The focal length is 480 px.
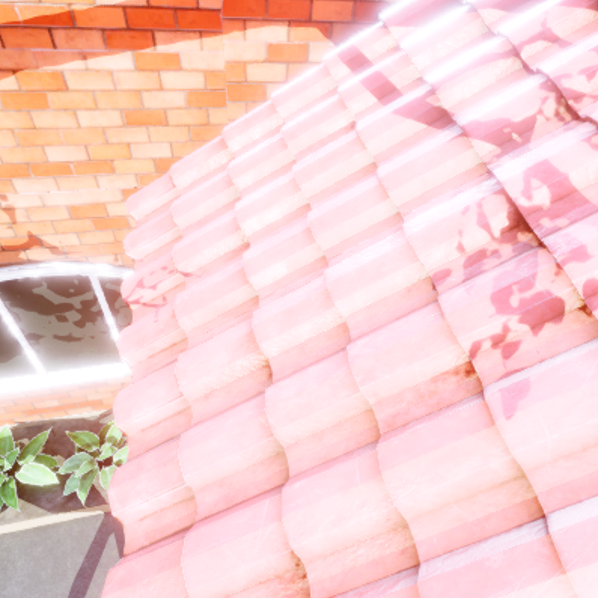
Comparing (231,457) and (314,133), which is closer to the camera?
(231,457)

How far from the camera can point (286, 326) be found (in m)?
2.02

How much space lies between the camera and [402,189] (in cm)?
201

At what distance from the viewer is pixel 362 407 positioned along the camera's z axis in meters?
1.72

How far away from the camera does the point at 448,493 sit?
1.41m

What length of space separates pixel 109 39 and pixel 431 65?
5.71ft

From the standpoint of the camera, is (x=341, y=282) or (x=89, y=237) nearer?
(x=341, y=282)

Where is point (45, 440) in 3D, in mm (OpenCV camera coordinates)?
(-2558, 1434, 5285)

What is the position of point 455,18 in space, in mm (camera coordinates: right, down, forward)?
(789, -1406, 2289)

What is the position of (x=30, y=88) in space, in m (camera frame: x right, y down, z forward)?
(-1.49, -1.19, 2.81)

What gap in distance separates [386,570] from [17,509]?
4.65 meters

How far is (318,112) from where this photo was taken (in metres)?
2.57

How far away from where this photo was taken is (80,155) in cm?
318

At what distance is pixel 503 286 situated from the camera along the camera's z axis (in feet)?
5.03

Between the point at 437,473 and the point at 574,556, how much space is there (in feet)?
1.30

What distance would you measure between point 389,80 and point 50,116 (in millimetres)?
1999

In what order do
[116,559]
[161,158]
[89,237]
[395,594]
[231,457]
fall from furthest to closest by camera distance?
[116,559], [89,237], [161,158], [231,457], [395,594]

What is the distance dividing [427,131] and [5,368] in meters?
4.42

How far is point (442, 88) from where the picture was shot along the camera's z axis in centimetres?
211

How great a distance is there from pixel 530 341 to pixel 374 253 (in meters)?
0.69

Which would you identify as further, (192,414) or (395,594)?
(192,414)

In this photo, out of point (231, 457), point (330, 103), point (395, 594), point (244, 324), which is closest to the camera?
point (395, 594)

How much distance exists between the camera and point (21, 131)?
118 inches
